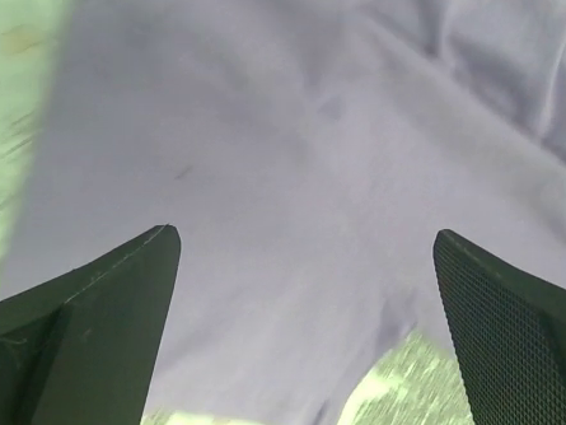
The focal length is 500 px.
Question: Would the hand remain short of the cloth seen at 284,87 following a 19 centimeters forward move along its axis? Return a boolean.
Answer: false

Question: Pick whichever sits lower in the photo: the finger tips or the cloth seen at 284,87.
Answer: the finger tips

